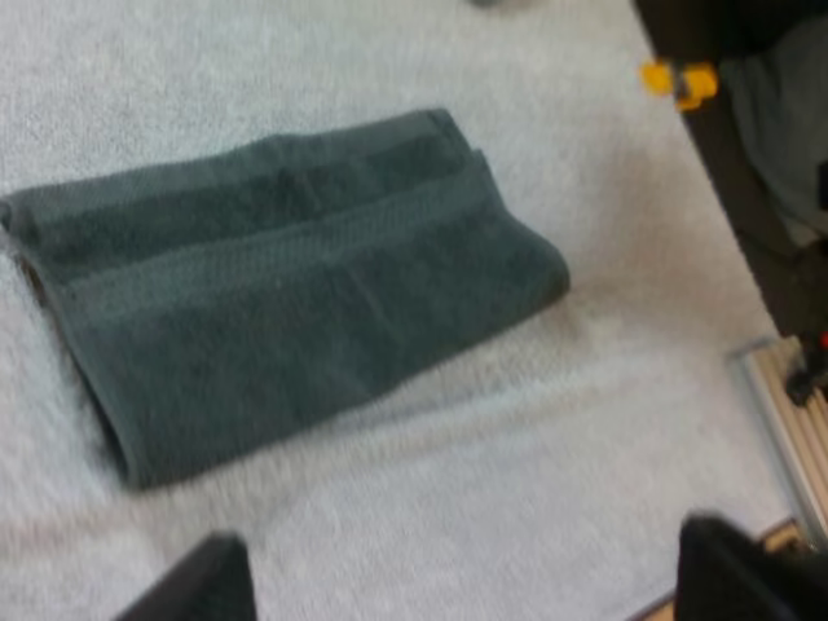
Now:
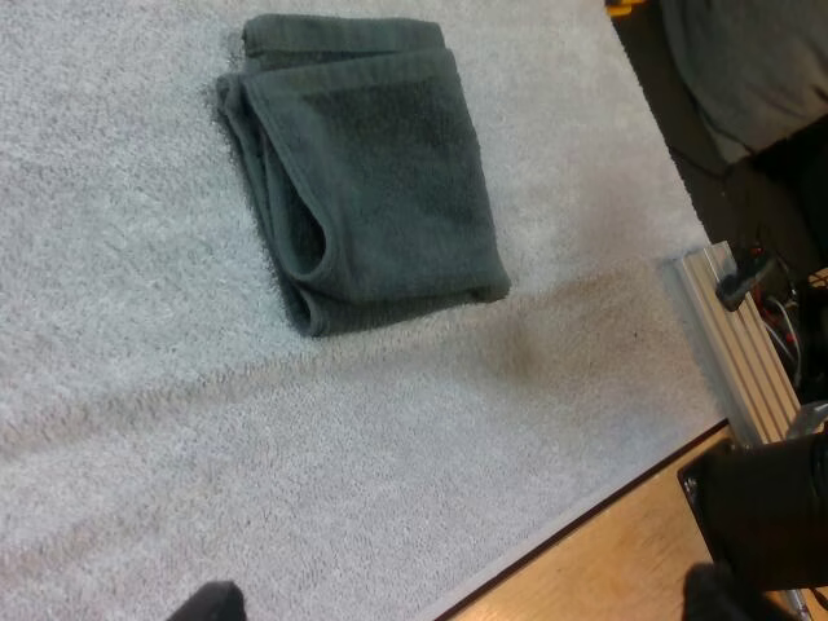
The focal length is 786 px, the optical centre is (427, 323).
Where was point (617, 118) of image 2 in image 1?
[685, 212]
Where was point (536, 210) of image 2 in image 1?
[602, 302]
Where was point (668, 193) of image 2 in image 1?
[735, 286]
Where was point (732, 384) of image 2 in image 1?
[801, 483]
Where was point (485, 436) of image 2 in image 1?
[547, 528]
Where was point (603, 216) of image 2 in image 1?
[669, 309]
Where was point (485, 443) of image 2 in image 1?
[546, 535]
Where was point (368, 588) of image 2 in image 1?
out of view
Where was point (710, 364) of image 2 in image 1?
[778, 461]
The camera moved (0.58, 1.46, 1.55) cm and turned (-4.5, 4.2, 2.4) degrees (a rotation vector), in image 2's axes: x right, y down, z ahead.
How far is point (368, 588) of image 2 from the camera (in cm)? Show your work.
In image 1: out of view, so can't triangulate
Depth by eye ~ 36.8 cm
